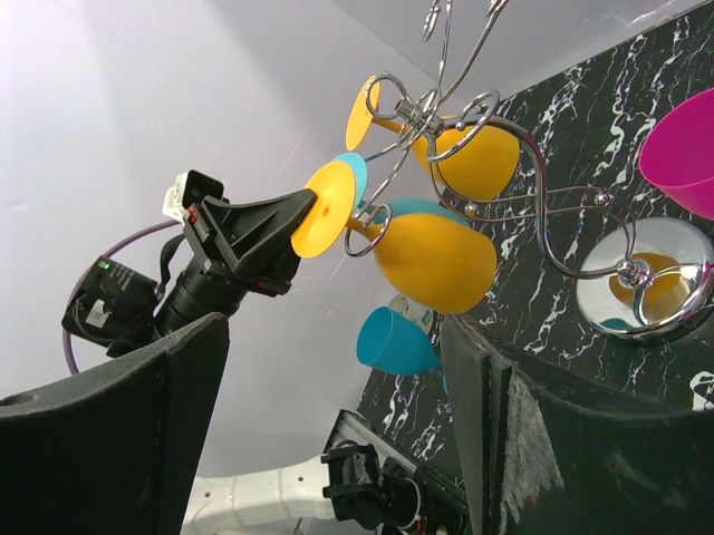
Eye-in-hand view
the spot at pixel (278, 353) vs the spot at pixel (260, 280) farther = The spot at pixel (278, 353)
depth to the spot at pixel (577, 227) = 58.5 cm
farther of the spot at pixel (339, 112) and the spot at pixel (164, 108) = The spot at pixel (339, 112)
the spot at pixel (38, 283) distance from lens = 68.4 cm
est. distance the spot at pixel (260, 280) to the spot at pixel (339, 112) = 62.5 cm
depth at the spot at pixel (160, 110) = 74.7 cm
